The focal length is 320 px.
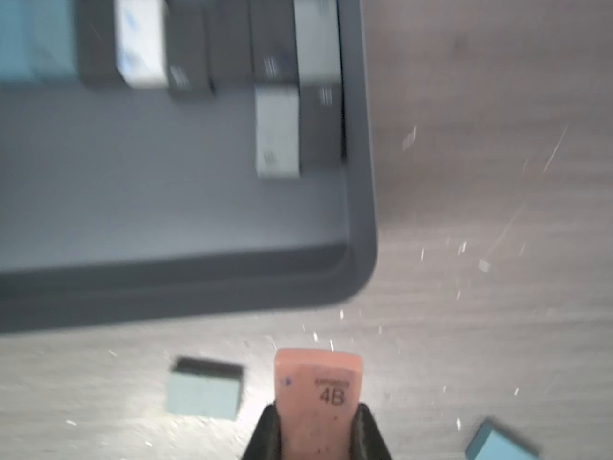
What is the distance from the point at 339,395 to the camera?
0.269 feet

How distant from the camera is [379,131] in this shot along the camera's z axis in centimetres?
19.2

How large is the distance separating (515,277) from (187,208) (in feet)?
0.685

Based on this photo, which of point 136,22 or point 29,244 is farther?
point 29,244

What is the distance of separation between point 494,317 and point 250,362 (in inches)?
6.22

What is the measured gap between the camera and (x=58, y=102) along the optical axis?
0.198 meters

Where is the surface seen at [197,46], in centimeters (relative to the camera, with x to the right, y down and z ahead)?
(-6.0, -9.5, 18.2)

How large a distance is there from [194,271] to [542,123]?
231 mm

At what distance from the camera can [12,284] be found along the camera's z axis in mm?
203

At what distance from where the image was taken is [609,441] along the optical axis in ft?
0.631

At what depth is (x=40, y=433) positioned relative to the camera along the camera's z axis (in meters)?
0.207

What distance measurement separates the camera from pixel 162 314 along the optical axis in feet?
0.617

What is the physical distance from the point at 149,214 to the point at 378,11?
179mm

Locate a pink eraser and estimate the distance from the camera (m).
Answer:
(316, 384), 0.082 m

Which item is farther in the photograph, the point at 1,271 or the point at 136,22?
the point at 1,271

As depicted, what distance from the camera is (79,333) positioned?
20.4 centimetres

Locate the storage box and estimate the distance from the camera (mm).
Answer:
[105,209], 199 mm

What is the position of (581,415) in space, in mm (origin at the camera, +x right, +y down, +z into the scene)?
(179, 113, 193)
